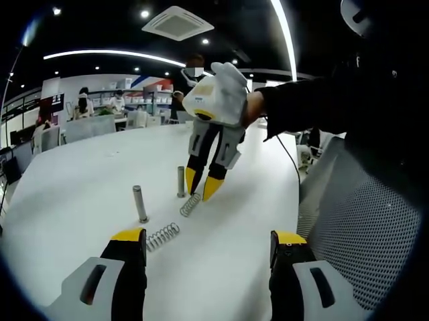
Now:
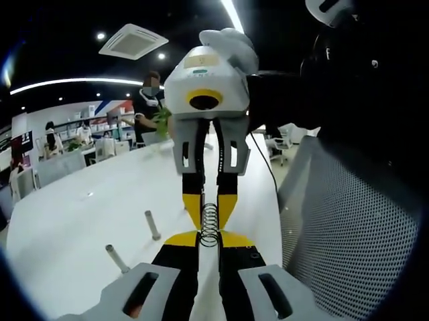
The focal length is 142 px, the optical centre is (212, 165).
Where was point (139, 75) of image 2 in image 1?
[181, 56]
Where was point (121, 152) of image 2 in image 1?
[152, 125]
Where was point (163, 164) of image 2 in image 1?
hidden
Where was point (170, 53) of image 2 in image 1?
[215, 40]
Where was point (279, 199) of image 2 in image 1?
[301, 190]
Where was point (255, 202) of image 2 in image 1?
[279, 187]
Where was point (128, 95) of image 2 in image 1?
[167, 74]
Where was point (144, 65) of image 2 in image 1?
[187, 47]
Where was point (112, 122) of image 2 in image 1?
[147, 97]
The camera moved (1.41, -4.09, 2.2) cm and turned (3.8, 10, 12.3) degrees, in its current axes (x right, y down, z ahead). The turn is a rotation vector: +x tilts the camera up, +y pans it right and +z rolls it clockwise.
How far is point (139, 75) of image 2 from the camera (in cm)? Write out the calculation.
Same point in image 1: (181, 56)
Lens distortion: too large to triangulate
Depth ≈ 326.1 cm
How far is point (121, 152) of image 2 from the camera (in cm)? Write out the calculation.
Same point in image 1: (152, 125)
Lens distortion: too large to triangulate
Depth ≈ 273.8 cm
